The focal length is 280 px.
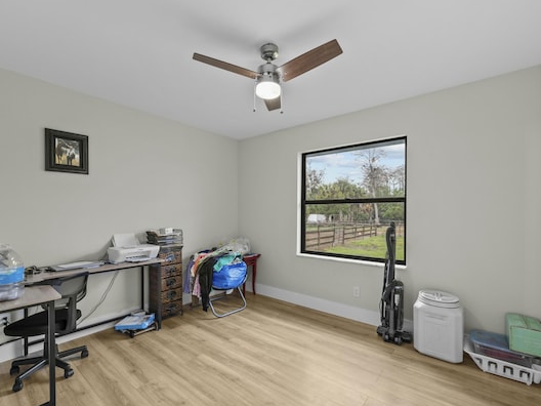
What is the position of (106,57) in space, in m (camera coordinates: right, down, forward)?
(-1.35, -1.18, 2.23)

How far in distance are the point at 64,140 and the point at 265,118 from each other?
2.28m

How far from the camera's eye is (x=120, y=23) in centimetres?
183

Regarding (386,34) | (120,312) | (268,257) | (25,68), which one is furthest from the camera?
(268,257)

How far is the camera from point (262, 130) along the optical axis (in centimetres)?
420

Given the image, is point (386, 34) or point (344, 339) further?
point (344, 339)

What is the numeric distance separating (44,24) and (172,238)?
2348 mm

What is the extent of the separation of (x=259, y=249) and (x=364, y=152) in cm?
212

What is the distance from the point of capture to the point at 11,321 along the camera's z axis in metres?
2.38

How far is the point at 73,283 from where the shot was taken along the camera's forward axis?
8.81ft

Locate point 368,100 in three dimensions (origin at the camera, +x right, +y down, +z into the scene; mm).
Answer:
(1077, -1124, 3100)

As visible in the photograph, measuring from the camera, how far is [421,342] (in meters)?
2.59

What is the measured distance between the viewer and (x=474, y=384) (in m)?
2.15

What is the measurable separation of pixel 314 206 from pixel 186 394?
270 centimetres

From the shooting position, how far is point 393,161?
3.30 metres

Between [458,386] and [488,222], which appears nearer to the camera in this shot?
[458,386]

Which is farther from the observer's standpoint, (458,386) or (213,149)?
(213,149)

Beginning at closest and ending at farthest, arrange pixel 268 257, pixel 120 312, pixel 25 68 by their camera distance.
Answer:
pixel 25 68
pixel 120 312
pixel 268 257

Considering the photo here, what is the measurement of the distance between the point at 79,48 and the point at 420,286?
3790 mm

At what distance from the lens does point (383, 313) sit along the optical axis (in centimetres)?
291

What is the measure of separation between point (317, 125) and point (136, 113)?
7.59ft

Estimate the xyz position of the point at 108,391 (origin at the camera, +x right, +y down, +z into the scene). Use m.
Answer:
(-1.21, 1.40, 1.98)

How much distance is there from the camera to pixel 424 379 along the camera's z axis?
2210mm
